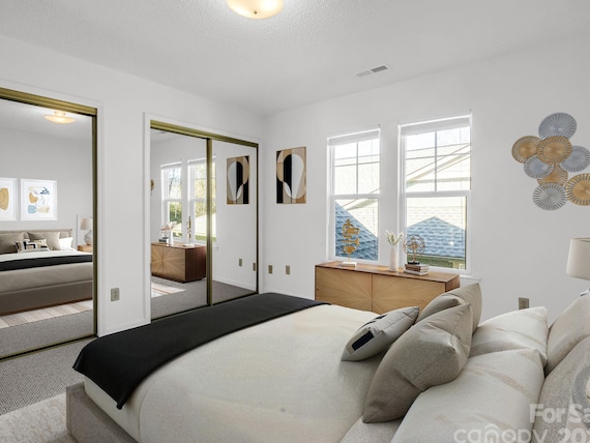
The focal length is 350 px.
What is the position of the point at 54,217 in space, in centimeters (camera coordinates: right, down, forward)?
(-229, -4, 341)

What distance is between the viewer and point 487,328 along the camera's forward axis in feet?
5.08

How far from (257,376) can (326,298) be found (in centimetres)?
243

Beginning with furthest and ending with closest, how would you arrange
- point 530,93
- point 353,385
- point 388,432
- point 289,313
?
point 530,93 > point 289,313 > point 353,385 > point 388,432

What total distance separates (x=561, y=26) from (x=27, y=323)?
17.4 feet

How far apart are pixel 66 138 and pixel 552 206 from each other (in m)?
4.46

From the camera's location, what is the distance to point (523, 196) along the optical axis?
10.1ft

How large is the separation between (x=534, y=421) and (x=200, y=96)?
14.4 ft

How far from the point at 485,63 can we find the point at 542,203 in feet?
4.61

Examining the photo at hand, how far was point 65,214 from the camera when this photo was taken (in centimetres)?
344

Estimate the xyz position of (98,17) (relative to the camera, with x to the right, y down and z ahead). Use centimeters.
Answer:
(-143, -150, 258)

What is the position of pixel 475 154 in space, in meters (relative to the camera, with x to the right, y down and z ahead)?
(1.76, -0.65, 3.34)

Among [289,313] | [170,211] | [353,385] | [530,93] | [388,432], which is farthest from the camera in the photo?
[170,211]

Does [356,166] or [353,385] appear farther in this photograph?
[356,166]

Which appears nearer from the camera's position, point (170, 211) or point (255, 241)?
point (170, 211)

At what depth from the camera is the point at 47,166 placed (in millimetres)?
3383

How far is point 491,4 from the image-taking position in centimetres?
233

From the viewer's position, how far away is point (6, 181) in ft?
10.1

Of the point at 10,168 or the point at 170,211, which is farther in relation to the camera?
the point at 170,211

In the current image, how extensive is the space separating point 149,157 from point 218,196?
105 centimetres

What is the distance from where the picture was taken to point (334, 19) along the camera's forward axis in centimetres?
254

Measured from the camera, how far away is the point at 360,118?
411cm

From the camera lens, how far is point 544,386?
1.05m
